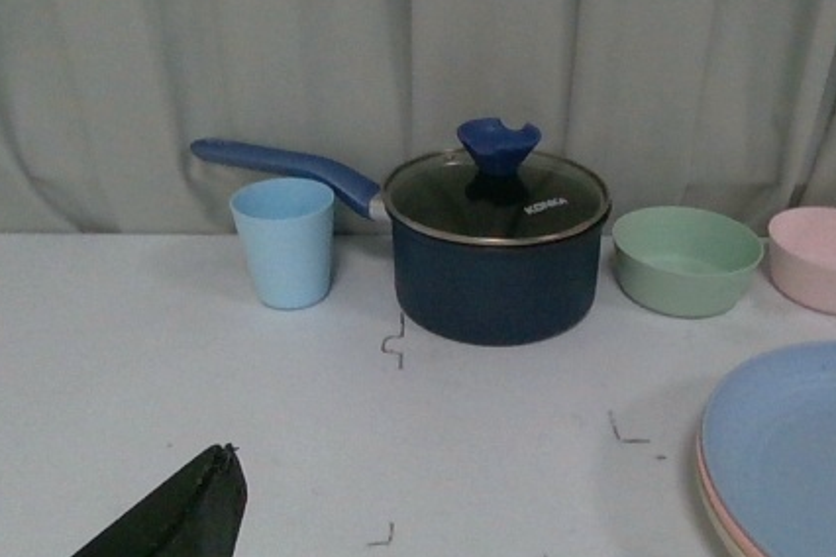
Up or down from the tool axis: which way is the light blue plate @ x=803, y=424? Down
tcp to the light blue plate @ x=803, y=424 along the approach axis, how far 11.6 inches
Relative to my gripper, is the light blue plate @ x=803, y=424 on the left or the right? Right
